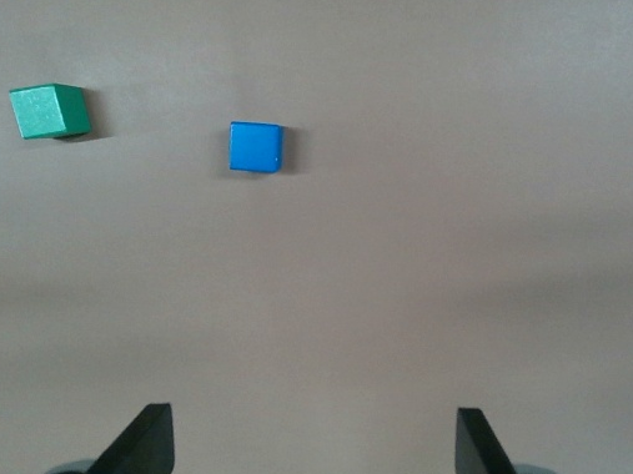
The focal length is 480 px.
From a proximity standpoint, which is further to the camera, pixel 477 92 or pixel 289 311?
pixel 289 311

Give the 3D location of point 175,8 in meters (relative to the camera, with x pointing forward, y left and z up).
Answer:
(0.532, 0.151, 0.247)

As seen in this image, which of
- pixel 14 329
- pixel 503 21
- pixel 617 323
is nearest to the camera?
pixel 503 21

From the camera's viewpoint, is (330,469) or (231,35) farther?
(330,469)

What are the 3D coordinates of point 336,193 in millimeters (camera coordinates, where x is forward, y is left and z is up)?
(558, -24, 50)

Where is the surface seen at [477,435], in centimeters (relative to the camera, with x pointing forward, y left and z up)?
(12.4, -4.3, -5.3)

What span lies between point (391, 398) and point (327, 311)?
0.141m

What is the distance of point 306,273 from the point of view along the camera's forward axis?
1.898 ft

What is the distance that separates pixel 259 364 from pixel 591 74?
51.4 centimetres

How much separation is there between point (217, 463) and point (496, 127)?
1.789 ft

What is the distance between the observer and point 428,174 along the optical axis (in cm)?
54.6

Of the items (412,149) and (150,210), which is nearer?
(412,149)

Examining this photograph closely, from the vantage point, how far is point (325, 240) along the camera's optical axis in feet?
1.867

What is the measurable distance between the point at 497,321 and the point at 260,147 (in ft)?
1.137

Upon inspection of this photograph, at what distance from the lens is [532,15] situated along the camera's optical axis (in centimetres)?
50.5

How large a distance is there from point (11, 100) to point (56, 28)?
0.099 meters

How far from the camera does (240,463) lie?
63.5 centimetres

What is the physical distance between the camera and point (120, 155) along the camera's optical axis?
0.567 m

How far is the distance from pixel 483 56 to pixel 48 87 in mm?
455

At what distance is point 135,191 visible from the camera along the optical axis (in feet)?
1.884

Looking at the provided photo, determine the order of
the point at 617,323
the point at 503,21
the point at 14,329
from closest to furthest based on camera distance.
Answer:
the point at 503,21, the point at 617,323, the point at 14,329

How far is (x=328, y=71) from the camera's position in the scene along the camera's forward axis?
533 millimetres

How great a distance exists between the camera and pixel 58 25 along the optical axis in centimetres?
54.4
